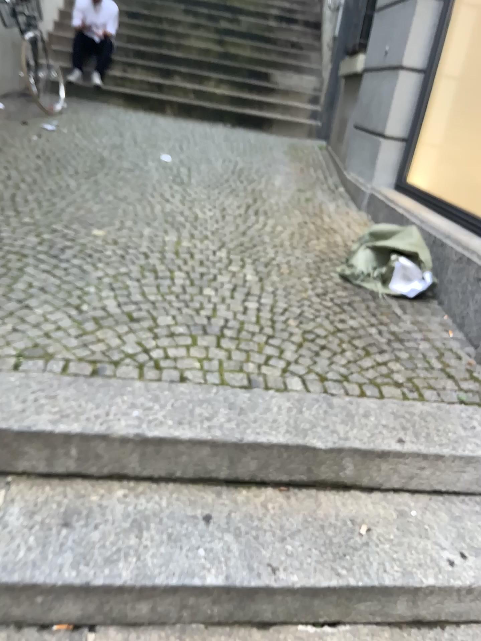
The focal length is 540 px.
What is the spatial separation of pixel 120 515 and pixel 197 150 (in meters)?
3.24

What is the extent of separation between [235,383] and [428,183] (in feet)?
8.37

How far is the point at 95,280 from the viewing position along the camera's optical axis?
2.06 meters

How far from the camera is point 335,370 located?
5.72ft

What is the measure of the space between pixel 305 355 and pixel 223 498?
59cm

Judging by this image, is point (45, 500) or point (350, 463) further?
point (350, 463)

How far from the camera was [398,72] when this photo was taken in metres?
3.41

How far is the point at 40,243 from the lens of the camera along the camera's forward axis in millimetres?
2293

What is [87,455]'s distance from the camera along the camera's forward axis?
131 centimetres

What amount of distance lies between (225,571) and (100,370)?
655 mm

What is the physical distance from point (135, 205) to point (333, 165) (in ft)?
6.58

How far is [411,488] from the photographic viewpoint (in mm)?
1503

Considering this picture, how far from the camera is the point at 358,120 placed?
3.77 m

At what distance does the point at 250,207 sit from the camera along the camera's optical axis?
3.20m

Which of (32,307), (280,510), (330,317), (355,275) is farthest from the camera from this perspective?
(355,275)

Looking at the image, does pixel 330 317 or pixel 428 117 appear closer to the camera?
pixel 330 317

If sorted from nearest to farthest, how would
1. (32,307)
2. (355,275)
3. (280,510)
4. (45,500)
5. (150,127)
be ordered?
(45,500), (280,510), (32,307), (355,275), (150,127)

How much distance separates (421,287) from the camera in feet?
7.52

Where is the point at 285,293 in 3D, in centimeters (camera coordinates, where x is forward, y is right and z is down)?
(221, 19, -8)

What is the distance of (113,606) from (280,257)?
1745mm

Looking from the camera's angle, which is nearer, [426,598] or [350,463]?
[426,598]

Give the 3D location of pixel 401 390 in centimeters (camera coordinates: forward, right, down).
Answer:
(170, 51, 24)

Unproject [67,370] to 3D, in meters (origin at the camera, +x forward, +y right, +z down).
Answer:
(1.51, -0.48, 0.16)
